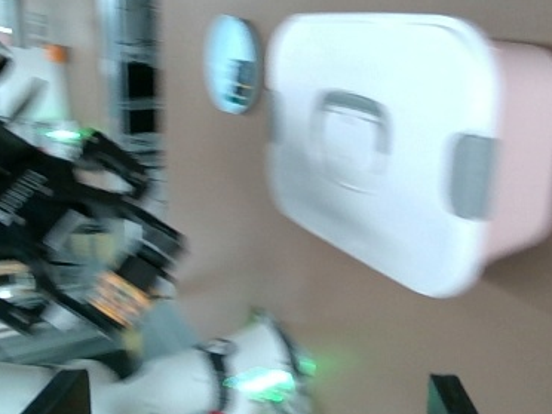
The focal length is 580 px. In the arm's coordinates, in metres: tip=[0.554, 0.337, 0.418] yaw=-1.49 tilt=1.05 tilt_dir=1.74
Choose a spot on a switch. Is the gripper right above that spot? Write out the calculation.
Switch: at (119, 299)
Going straight down, the gripper lands: right of the picture
Error right in the picture ≈ -0.232 m
Error up in the picture ≈ -0.060 m
Picture right, in the arm's axes = (cos(yaw), sin(yaw)) = (cos(-1.49), sin(-1.49)) = (0.081, -0.997)
Picture up, in the arm's axes = (-sin(yaw), cos(yaw)) = (0.997, 0.081)
Move = error right × picture right + error up × picture up = -0.232 × (0.081, -0.997) + (-0.060) × (0.997, 0.081) = (-0.079, 0.226) m
Target = tip + move = (0.554, 0.337) + (-0.079, 0.226) = (0.475, 0.563) m
Distance to move = √((-0.079)² + 0.226²) = 0.239 m
Lined up (within 0.02 m)? 0.239 ≥ 0.02, so no
